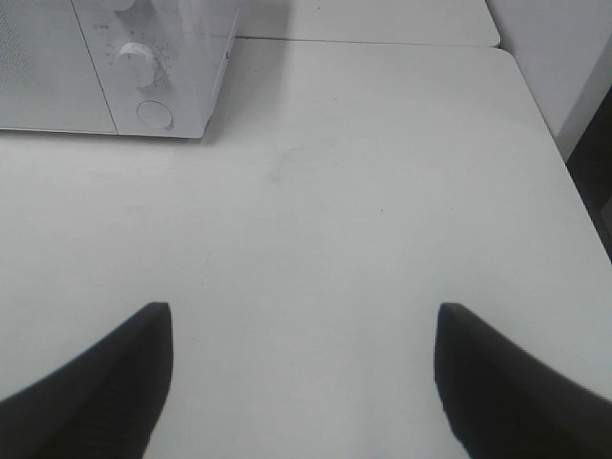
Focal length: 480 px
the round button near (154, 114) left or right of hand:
Left
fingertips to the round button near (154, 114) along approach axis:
15.8 in
